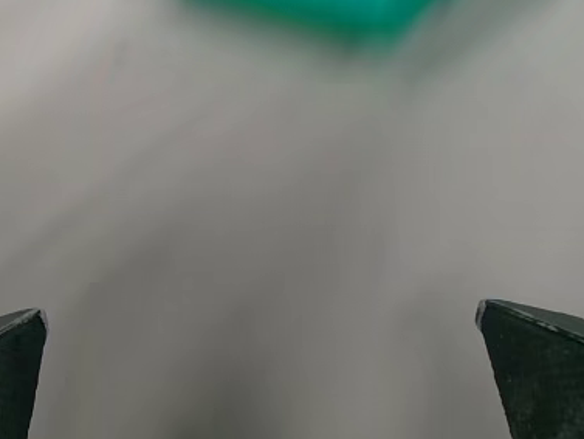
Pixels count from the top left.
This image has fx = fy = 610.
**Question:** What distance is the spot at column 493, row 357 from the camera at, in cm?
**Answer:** approx. 10.0 centimeters

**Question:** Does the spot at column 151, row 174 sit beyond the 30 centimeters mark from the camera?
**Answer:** no

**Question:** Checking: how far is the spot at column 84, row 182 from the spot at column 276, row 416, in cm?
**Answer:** approx. 9.5 centimeters

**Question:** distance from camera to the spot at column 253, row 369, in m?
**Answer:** approx. 0.129 meters

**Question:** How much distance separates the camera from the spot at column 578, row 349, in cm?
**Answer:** approx. 7.9 centimeters

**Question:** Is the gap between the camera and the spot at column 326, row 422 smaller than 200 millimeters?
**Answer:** yes

